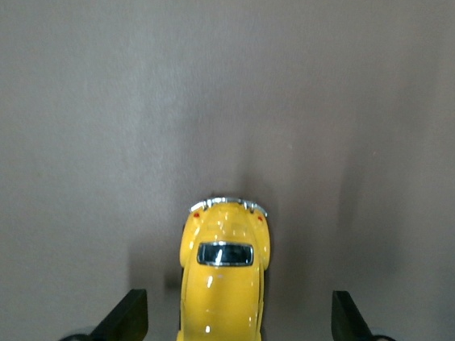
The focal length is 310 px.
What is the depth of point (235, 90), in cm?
15.5
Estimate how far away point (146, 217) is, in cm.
15.8
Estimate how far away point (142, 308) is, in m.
0.14
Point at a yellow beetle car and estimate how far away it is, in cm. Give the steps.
Pixel: (224, 251)
Edges: (183, 281), (263, 286)
Size in the image = sqrt((263 - 183)^2 + (286 - 281)^2) = 80 px
True size ≈ 3.8 cm
Depth = focal length * true size / size in the image = 310 * 3.8 / 80 = 14.7 cm
